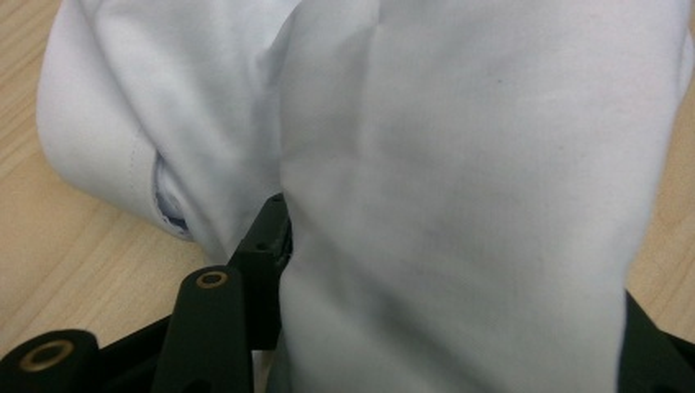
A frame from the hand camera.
Query: The point at [290, 284] is less than 5.7 cm from camera, true?
Result: no
Query: So is the cloth at [459, 189] further from the camera than 10 cm, would you say?
Result: no
Query: Which is closest to the camera between the point at [35, 46] and the point at [574, 17]? Tell me briefly.
Result: Should be the point at [574, 17].
Query: In this picture, how far from the camera is the point at [145, 190]? Report lengths in centimetres. Answer in a sentence.
Result: That's 9.7 cm.
Query: The point at [436, 346] vs the point at [681, 171], which is nearer the lens? Answer in a sentence.
Result: I'd say the point at [436, 346].
Query: Depth to the point at [345, 303], please. Report lengths in centimetres. Answer in a sentence.
Result: I'd say 7.0 cm.
